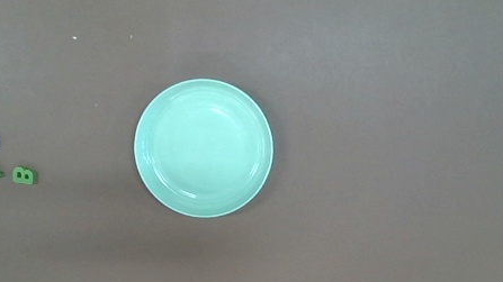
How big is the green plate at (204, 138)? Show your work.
Actual span ~ 19.9 cm
Edge pixels: (154, 98), (252, 197)
Span in the image = sqrt((252 - 154)**2 + (197 - 98)**2) = 139 px
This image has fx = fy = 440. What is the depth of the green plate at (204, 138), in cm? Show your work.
Distance from the camera = focal length * actual span / span in the image = 440 * 19.9 / 139 = 63.0 cm
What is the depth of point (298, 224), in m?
0.667
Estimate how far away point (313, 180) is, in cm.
65.2
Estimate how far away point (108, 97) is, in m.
0.636
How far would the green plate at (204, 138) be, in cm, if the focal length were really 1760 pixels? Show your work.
Distance from the camera = focal length * actual span / span in the image = 1760 * 19.9 / 139 = 252.0 cm
